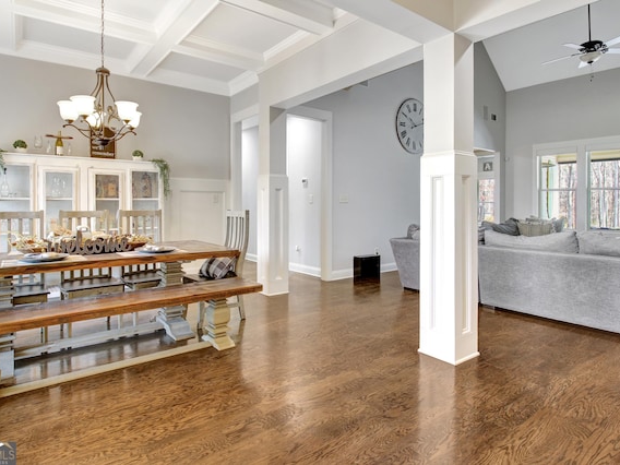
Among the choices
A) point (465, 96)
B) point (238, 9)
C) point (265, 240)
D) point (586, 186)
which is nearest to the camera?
point (465, 96)

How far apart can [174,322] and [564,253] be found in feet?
10.4

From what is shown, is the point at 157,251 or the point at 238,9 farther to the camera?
the point at 238,9

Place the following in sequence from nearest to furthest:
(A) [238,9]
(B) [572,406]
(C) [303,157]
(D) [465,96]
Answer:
(B) [572,406] → (D) [465,96] → (A) [238,9] → (C) [303,157]

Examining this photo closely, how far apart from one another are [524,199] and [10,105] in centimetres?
792

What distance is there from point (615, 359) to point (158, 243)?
137 inches

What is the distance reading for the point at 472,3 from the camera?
8.00 ft

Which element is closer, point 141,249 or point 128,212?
point 141,249

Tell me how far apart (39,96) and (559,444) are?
5.43 meters

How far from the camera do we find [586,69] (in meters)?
6.84

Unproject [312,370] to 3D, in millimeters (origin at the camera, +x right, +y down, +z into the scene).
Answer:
(15, 831, 2463)

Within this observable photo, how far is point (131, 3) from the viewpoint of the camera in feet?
11.3

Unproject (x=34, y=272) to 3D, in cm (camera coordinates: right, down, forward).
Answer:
(-158, 23, 228)

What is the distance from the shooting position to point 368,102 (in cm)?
584

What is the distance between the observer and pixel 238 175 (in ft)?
19.6

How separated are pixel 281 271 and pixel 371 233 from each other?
1.93m

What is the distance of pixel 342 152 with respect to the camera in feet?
18.2

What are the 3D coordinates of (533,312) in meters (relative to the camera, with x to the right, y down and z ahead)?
(1.96, 0.70, 3.66)

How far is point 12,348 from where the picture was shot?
8.01ft

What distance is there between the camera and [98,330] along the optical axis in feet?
10.4

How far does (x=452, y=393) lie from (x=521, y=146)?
22.3ft

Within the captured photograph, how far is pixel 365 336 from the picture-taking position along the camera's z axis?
3.11m
